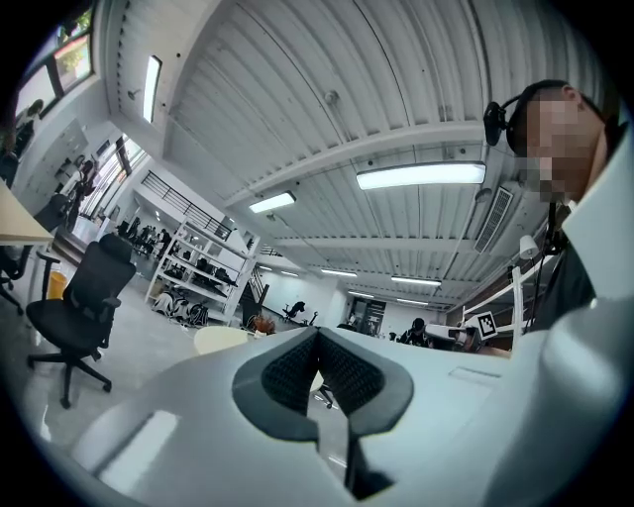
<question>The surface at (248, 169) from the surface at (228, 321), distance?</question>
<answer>11.6 feet</answer>
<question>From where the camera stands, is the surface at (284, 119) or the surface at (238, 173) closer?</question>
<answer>The surface at (284, 119)</answer>
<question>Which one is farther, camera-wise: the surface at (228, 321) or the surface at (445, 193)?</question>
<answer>The surface at (228, 321)</answer>
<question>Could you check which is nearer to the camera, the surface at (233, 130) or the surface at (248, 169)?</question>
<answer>The surface at (233, 130)</answer>
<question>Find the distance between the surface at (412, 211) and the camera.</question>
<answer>6.4 feet</answer>
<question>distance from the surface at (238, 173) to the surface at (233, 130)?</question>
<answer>3.1 feet</answer>
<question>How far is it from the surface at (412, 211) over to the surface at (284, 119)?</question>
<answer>6.9 feet</answer>
